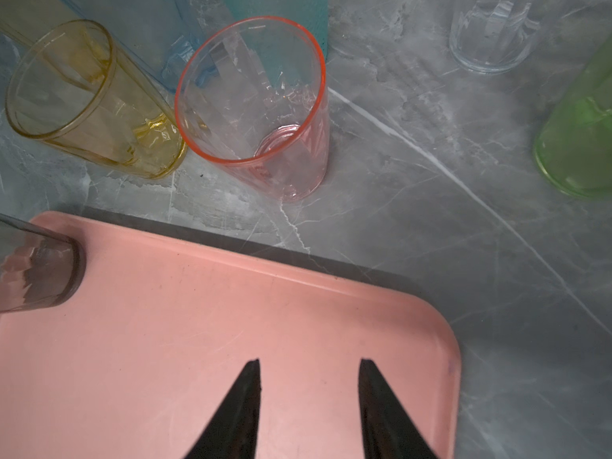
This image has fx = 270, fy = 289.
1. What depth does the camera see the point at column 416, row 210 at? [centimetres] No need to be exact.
approximately 20 centimeters
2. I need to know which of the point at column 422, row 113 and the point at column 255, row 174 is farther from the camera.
the point at column 422, row 113
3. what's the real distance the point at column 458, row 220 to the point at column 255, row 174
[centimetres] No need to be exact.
approximately 14 centimeters
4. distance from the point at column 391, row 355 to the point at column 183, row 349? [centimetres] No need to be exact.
approximately 15 centimeters
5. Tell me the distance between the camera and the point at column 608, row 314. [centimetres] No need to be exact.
approximately 16 centimeters
